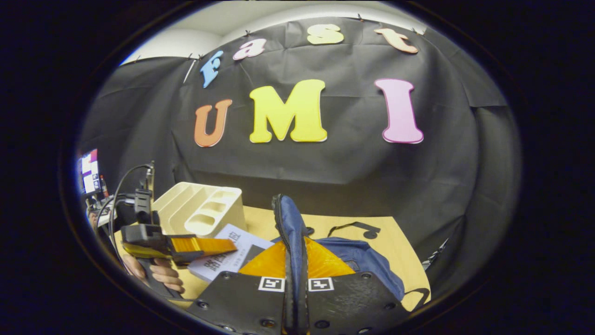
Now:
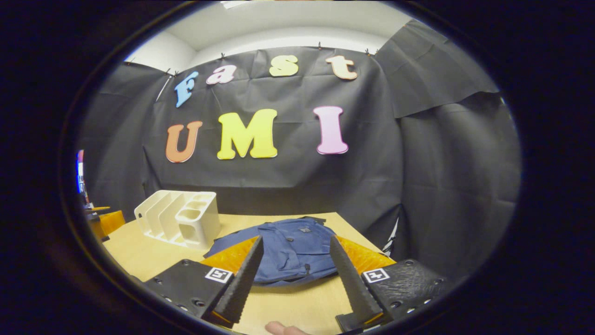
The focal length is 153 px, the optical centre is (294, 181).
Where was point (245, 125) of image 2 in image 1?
[283, 100]
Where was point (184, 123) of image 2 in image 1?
[212, 103]
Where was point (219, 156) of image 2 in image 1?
[252, 139]
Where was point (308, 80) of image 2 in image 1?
[360, 49]
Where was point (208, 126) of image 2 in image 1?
[239, 104]
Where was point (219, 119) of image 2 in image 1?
[251, 94]
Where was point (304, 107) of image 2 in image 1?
[361, 78]
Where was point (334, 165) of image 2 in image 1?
[402, 159]
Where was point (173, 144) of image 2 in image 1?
[201, 126]
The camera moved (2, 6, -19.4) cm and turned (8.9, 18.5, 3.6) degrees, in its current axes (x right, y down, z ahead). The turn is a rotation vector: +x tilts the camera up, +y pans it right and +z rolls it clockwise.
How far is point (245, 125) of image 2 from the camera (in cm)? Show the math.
Match in image 1: (283, 100)
Lens distortion: too large to triangulate
Estimated depth ≈ 77.1 cm
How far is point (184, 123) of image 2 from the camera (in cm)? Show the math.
Match in image 1: (212, 103)
Lens distortion: too large to triangulate
Estimated depth ≈ 77.9 cm
